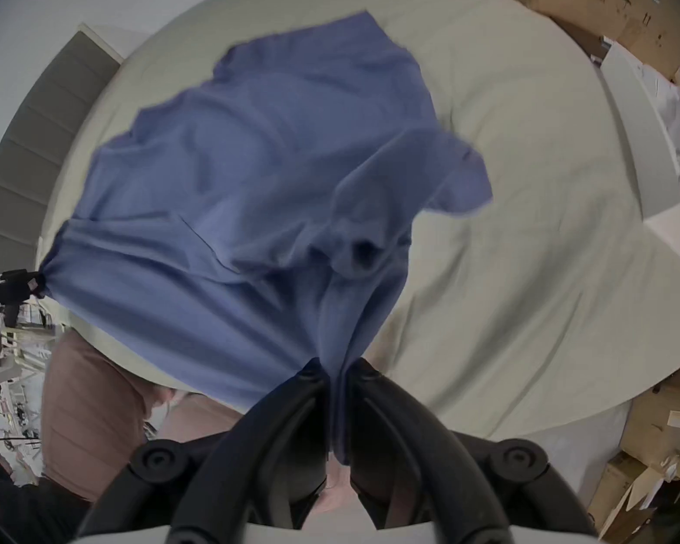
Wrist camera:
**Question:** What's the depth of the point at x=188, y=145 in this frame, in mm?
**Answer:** 195 millimetres.

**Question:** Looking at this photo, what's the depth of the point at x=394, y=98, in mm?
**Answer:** 175 millimetres.

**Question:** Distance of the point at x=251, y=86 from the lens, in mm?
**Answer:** 198 millimetres.

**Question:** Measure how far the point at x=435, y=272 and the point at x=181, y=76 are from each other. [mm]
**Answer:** 486 millimetres.

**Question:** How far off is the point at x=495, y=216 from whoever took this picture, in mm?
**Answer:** 147 millimetres.

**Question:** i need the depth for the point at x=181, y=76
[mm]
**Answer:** 271 millimetres.

